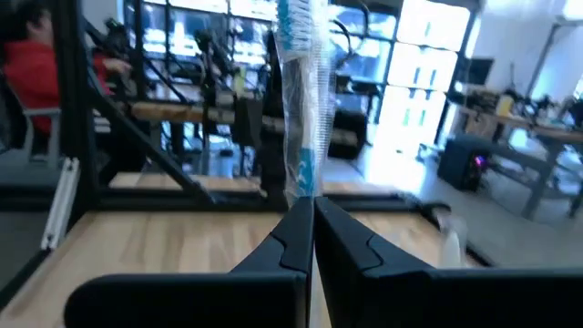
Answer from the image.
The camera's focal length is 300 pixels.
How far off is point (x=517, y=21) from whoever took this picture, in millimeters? About 3939 millimeters.
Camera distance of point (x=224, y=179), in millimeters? About 741 millimeters.
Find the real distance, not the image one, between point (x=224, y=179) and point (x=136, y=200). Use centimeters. About 21.1 centimeters.
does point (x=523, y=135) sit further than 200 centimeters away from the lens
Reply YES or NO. YES.
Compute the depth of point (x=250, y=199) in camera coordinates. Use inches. About 25.8 inches.
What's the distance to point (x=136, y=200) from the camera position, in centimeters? About 59.3 centimeters.
